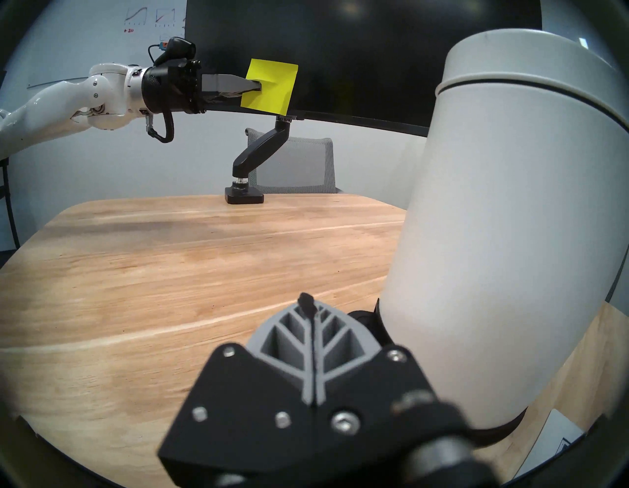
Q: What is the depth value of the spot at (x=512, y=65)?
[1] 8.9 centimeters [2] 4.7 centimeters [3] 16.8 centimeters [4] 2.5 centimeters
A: [1]
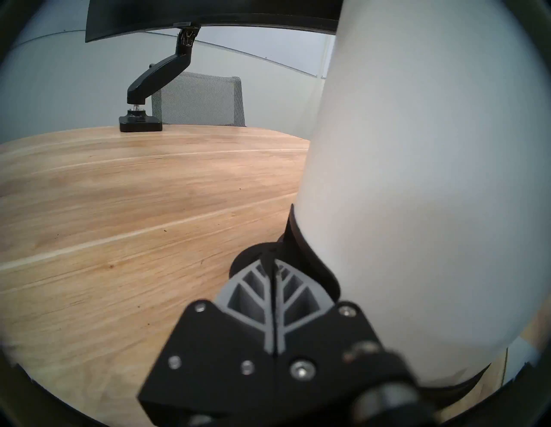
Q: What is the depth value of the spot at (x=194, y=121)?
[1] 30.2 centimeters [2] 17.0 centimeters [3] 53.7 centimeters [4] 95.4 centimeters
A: [4]
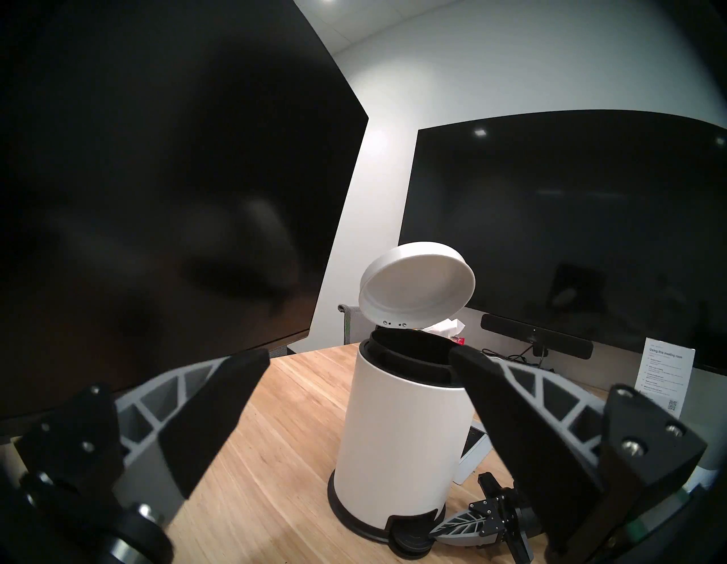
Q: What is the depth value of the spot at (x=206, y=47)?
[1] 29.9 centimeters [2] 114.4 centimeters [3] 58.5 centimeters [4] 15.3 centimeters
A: [4]
